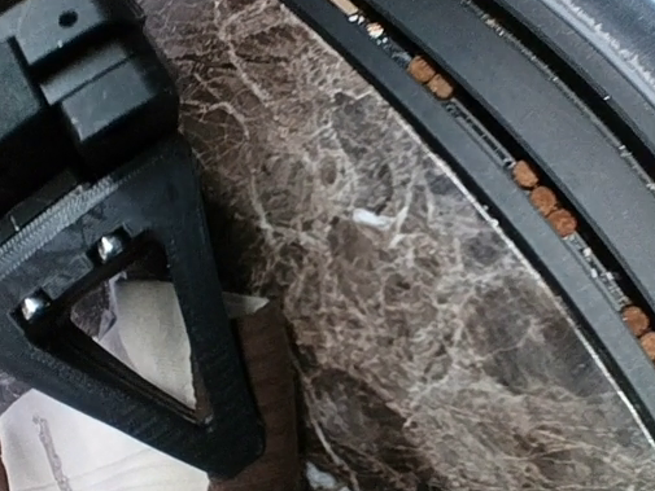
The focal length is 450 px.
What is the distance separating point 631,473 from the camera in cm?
9.0

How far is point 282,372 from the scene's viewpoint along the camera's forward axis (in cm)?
11.6

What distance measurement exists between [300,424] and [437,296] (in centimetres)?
5.4

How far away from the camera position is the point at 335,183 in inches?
5.04

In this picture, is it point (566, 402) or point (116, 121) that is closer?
point (116, 121)

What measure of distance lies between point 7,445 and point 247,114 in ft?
0.61

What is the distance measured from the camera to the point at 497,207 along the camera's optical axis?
0.11 metres

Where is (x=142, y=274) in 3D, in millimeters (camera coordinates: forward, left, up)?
(131, 58, -8)

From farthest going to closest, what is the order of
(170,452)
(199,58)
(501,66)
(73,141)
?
(199,58) → (501,66) → (170,452) → (73,141)

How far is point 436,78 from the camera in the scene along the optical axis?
5.02 inches

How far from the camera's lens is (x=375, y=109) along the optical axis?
127 mm

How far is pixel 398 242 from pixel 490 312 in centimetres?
3.1

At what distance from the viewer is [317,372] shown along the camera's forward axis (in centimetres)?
12.3

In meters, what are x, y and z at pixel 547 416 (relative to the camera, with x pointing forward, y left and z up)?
(0.101, -0.058, -0.044)

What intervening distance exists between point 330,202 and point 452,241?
36 mm

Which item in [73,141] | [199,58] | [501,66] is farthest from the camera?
[199,58]

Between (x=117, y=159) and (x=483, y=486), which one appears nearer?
(x=117, y=159)

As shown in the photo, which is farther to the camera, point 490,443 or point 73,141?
point 490,443

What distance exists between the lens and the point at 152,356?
124 millimetres

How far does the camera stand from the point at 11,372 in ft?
0.25

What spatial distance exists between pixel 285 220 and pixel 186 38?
89 mm

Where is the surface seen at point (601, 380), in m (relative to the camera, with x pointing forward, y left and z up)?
(0.098, -0.072, -0.035)

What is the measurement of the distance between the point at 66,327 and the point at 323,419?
0.08m
